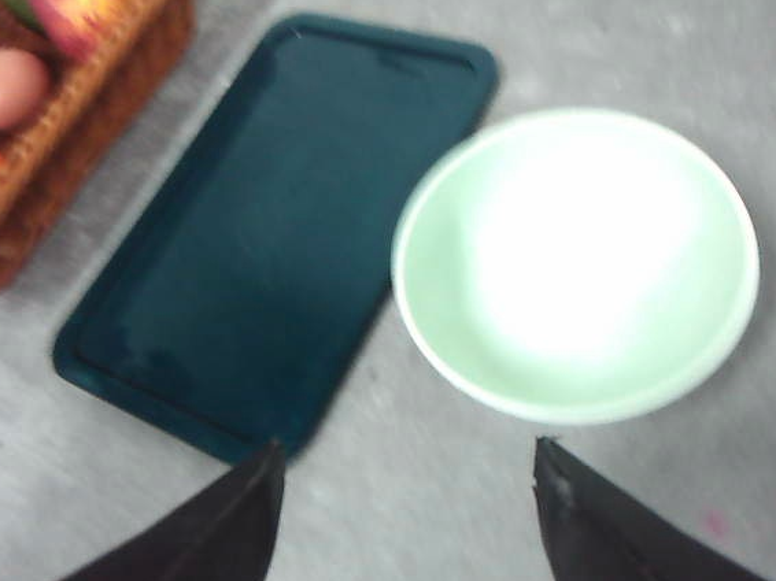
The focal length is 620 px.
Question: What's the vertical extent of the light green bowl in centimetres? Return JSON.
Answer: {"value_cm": 5.4}

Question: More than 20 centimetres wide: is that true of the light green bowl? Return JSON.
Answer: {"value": false}

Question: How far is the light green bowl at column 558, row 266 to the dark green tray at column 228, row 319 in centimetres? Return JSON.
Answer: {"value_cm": 17.2}

